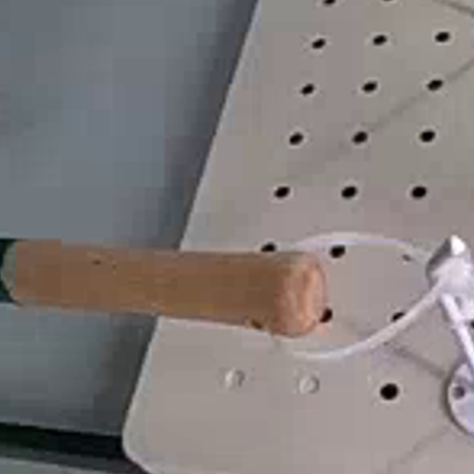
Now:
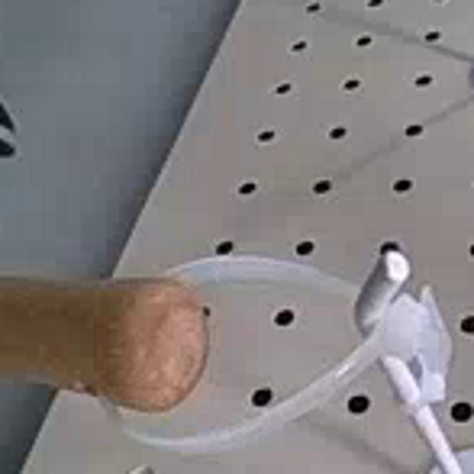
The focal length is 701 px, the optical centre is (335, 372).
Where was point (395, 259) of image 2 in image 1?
[456, 240]
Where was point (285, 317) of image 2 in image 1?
[337, 251]
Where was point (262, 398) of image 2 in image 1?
[327, 315]
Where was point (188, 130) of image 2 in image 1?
[238, 83]
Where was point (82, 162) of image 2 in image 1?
[136, 107]
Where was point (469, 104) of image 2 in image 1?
out of view
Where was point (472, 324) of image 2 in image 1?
out of view
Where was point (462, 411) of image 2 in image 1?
out of view
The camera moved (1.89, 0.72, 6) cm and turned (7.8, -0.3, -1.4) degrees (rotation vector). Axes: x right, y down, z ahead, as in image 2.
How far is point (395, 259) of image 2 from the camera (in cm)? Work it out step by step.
Match in image 1: (456, 240)
Lens distortion: small
Without the rotation = (456, 240) rotated by (-7.8, 0.3, 1.4) degrees = (460, 340)
Parallax in y = 340 − 259 = 81 px
Pixels from centre = 340 − 372 = -32 px
Depth = (focal length × move down − pixels from centre × move ahead) / parallax = (701 × 0.72 − (-32) × 6) / 81 = (504.72 − (-192)) / 81 = 696.72 / 81 = 8.6 cm
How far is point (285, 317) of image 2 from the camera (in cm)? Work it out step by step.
Match in image 1: (337, 251)
Lens distortion: small
Without the rotation = (337, 251) rotated by (-7.8, 0.3, 1.4) degrees = (342, 348)
Parallax in x = 342 − 285 = 57 px
Pixels from centre = 342 − 335 = 7 px
Depth = (focal length × move right − pixels from centre × move ahead) / parallax = (701 × 1.89 − 7 × 6) / 57 = (1324.89 − 42) / 57 = 1282.89 / 57 = 22.5 cm
